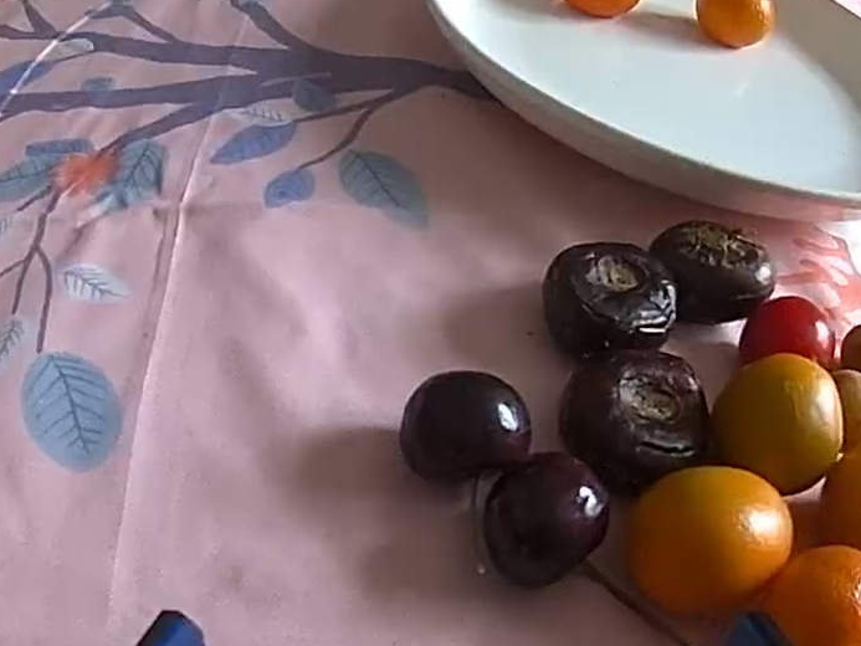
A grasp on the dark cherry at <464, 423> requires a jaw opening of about 3.1 centimetres.
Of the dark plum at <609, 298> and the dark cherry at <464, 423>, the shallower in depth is the dark cherry.
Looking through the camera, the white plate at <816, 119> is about 31.6 centimetres away.
